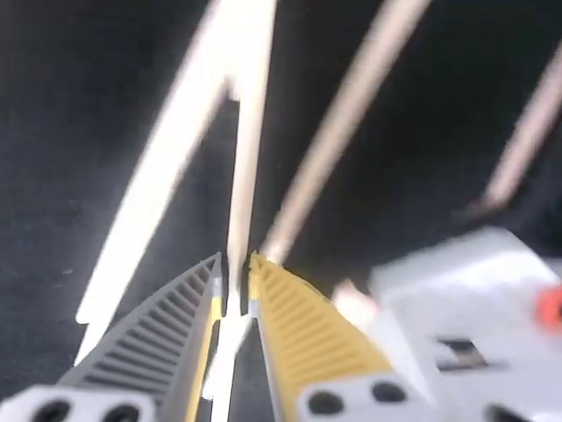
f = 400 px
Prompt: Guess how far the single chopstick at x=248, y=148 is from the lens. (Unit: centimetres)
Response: 13.9 cm.

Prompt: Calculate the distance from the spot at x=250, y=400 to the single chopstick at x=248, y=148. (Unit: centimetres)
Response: 12.6 cm.

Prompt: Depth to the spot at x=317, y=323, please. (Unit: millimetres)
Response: 99 mm.

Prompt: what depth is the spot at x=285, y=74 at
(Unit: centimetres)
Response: 12.8 cm.

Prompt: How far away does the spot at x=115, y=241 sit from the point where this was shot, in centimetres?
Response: 15.2 cm.

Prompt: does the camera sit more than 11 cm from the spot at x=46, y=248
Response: Yes.

